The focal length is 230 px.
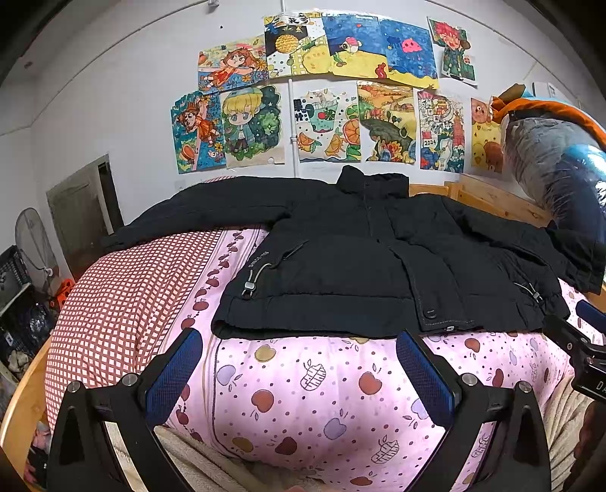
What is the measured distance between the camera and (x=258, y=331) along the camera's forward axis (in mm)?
206

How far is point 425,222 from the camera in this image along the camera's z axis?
52.4 centimetres

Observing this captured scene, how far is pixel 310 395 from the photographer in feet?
0.513

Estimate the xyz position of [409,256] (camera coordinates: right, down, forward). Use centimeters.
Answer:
(13.4, -0.8, 26.1)

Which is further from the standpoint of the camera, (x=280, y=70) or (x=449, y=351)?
(x=280, y=70)

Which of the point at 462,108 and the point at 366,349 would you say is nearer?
the point at 366,349

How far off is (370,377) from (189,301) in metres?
0.211

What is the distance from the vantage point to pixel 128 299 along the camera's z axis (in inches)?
8.65

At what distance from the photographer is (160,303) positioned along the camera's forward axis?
0.239 metres

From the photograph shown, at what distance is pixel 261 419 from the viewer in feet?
0.479

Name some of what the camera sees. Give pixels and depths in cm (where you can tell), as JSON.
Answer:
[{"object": "fan", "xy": [34, 242]}, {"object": "black padded jacket", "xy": [341, 261], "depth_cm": 25.5}, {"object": "pink apple-print quilt", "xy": [303, 397], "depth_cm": 15.6}, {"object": "red checked cover", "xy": [125, 288], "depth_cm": 23.6}]

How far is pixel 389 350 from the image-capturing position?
18.0cm

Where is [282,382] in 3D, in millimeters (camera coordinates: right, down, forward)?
(-13, 93, 165)

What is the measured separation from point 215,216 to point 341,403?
1.281 feet

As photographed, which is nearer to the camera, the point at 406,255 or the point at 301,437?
the point at 301,437

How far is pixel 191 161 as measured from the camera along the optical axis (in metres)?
0.872

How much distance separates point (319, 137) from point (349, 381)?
2.932 ft

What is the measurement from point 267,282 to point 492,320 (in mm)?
253
